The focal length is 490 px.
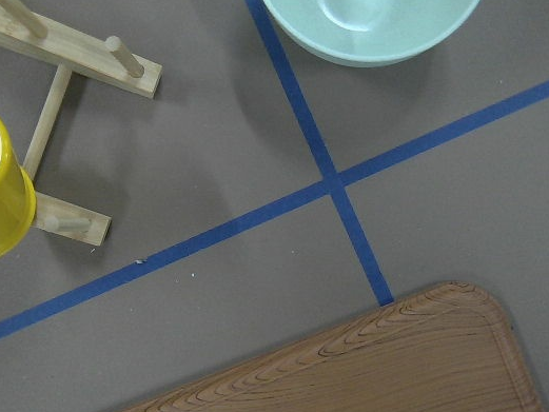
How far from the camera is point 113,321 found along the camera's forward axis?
0.317m

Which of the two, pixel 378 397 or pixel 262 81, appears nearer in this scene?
pixel 378 397

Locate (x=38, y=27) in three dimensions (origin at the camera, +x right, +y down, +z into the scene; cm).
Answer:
(-13.5, -10.2, 28.5)

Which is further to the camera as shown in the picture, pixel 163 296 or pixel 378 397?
pixel 163 296

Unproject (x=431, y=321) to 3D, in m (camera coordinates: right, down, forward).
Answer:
(0.097, 0.071, 0.297)

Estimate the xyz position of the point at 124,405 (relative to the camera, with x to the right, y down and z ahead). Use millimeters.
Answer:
(-97, 129, 312)

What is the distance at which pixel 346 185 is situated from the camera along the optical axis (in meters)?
0.317

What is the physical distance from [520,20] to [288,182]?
0.184 metres

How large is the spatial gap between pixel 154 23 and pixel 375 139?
16.4 centimetres

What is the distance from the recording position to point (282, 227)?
0.317 m

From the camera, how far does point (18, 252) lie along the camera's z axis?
32.2cm

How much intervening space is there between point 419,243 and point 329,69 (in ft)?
0.420

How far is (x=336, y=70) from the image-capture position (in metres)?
0.322

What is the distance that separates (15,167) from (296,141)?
16.3 cm

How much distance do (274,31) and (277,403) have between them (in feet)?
0.778

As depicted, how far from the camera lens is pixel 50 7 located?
12.97 inches

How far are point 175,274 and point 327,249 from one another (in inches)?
3.93

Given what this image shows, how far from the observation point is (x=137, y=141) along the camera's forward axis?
0.323 metres

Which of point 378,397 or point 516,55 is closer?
point 378,397

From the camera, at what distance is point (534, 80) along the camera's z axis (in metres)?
0.317

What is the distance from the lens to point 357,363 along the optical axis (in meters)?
0.296
